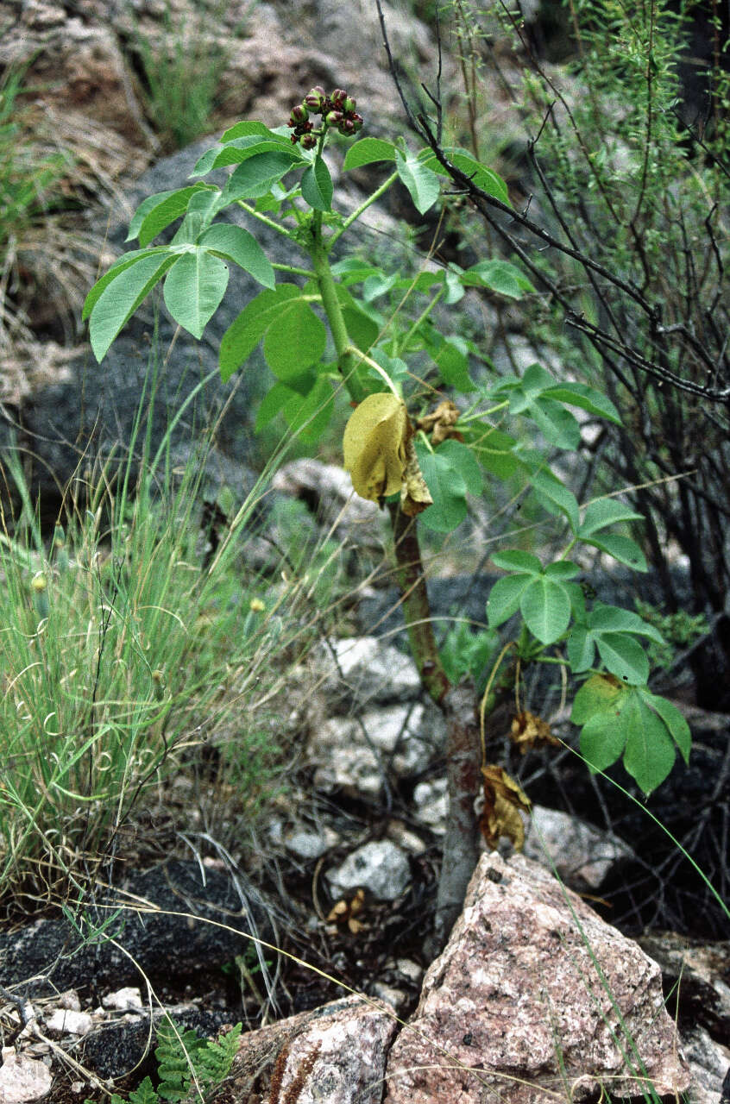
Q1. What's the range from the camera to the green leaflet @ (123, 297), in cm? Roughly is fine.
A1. The camera is 73 centimetres from the green leaflet @ (123, 297).

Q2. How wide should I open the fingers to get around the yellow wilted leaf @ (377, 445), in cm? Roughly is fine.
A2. I'd put it at 4 centimetres.

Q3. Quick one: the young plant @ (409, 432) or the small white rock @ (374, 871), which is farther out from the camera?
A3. My answer is the small white rock.

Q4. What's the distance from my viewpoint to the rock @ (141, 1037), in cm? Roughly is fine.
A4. I'd say 79 centimetres.

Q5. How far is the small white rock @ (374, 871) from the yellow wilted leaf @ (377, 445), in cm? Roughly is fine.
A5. Close to 43 centimetres.

